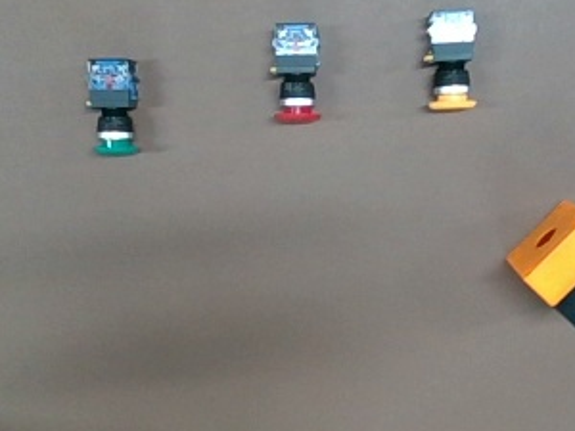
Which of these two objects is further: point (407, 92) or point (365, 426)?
point (365, 426)

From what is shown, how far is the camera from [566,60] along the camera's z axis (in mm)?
604

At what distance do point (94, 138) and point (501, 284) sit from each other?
1.235 feet

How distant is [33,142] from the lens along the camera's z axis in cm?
65.7

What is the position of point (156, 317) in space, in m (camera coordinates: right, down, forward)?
(-0.118, 0.092, 0.676)

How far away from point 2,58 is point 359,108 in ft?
1.006

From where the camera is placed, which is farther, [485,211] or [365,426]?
[365,426]

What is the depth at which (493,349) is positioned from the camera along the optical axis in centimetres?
65.5

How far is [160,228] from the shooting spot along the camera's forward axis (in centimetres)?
66.2

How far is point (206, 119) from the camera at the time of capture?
0.641m

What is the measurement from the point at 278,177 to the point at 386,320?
0.524 ft

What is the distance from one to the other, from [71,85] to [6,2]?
0.280ft

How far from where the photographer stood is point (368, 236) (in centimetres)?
64.6

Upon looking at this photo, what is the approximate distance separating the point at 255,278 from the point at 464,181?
202 mm

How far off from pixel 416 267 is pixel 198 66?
10.04 inches

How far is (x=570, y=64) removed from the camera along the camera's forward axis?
604 mm

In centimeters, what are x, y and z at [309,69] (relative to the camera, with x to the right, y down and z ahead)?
(1.8, -11.6, 59.8)

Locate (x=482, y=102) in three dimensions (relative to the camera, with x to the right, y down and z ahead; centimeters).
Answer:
(16.4, -9.5, 61.7)

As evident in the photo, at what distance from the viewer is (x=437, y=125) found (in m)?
0.624

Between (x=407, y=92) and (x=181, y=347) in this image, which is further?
(x=181, y=347)

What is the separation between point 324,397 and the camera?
2.222ft
